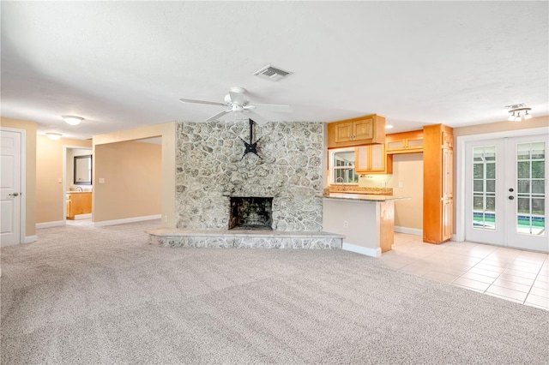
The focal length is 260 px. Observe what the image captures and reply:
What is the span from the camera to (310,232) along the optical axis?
16.5 feet

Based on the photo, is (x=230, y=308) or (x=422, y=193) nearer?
(x=230, y=308)

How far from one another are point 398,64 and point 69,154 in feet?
32.9

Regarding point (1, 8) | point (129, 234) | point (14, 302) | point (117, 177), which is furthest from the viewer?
point (117, 177)

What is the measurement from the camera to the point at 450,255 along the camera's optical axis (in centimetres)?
448

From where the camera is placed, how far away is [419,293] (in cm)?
297

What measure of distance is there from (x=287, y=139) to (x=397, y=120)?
6.70 ft

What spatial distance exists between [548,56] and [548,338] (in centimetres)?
241

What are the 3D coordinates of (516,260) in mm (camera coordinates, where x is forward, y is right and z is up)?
(4180, 3829, -1240)

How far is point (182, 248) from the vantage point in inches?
189

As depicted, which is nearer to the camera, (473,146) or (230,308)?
(230,308)

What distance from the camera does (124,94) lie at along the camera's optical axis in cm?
352

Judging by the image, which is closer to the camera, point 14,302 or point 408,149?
point 14,302

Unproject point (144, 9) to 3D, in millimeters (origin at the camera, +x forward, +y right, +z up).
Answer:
(1756, -863, 1147)

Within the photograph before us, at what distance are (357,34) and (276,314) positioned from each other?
248 cm

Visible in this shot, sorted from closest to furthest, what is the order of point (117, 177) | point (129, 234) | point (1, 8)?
point (1, 8), point (129, 234), point (117, 177)

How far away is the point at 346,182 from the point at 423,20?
5441mm

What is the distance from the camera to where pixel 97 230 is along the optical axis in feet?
21.1

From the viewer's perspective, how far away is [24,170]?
5164mm

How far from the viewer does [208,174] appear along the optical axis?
5297mm

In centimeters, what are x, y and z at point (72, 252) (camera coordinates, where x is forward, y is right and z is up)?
(459, -351, -121)

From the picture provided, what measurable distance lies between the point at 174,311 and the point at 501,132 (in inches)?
239

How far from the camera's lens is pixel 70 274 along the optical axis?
349cm
